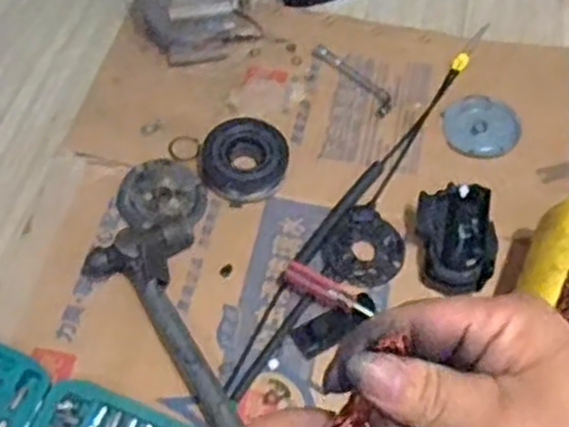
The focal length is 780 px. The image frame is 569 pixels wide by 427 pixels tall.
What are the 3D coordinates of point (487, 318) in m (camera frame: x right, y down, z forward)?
(0.073, 0.038, 0.281)

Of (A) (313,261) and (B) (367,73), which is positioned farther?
(B) (367,73)

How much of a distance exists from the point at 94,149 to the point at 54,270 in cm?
18.2

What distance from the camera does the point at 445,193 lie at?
0.907 m

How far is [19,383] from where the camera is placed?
0.795 m

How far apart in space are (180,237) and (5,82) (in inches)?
15.61

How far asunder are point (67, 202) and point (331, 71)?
15.79 inches

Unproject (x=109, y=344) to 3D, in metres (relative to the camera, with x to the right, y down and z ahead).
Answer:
(-0.190, 0.142, 0.850)

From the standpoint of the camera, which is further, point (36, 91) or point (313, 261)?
point (36, 91)

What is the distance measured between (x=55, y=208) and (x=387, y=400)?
0.751m

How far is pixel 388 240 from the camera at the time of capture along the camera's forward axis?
0.917 metres

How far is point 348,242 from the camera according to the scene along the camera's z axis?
0.914m

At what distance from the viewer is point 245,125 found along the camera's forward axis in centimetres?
97.2

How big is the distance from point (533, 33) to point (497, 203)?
36.7 centimetres

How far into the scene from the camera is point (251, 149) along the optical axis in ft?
3.182

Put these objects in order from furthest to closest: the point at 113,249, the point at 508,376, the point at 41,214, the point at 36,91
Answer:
1. the point at 36,91
2. the point at 41,214
3. the point at 113,249
4. the point at 508,376

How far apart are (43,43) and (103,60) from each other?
10.7 cm

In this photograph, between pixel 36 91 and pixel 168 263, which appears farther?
pixel 36 91

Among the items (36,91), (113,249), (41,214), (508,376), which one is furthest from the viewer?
(36,91)

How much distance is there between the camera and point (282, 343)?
84.7cm

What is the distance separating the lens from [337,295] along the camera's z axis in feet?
2.832

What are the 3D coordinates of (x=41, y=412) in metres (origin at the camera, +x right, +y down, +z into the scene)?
(-0.243, 0.199, 0.776)

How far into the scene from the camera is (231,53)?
1.114m
